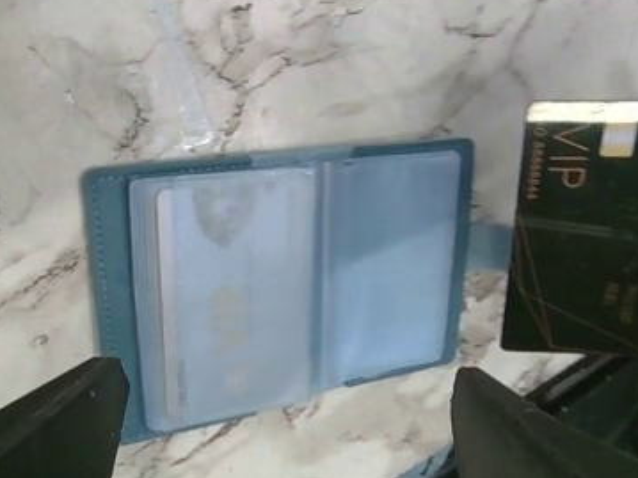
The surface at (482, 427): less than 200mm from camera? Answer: Yes
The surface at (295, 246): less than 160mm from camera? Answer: No
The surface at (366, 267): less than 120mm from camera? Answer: No
